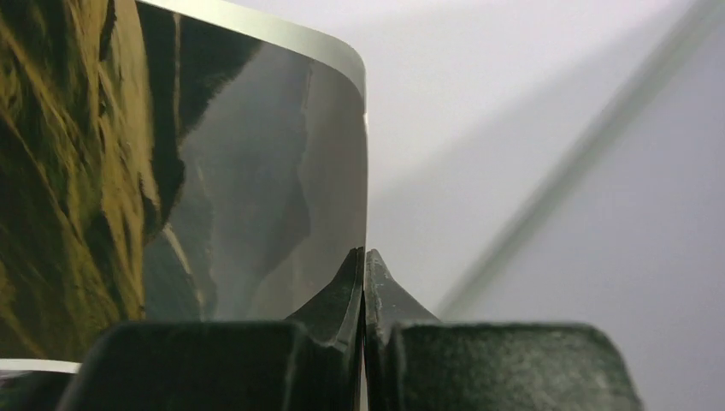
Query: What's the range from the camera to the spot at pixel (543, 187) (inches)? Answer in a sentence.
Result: The spot at pixel (543, 187) lies at roughly 25.5 in from the camera.
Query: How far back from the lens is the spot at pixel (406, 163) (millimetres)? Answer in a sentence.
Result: The camera is separated from the spot at pixel (406, 163) by 621 mm.
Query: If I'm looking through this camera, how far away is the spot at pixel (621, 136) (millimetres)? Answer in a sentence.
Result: The range from the camera to the spot at pixel (621, 136) is 580 mm.
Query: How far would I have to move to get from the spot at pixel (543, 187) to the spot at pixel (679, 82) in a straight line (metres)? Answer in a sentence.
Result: Going straight from the spot at pixel (543, 187) to the spot at pixel (679, 82) covers 0.237 m.
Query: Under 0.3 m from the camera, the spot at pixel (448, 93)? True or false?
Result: False.
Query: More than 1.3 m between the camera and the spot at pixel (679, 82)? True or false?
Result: False.
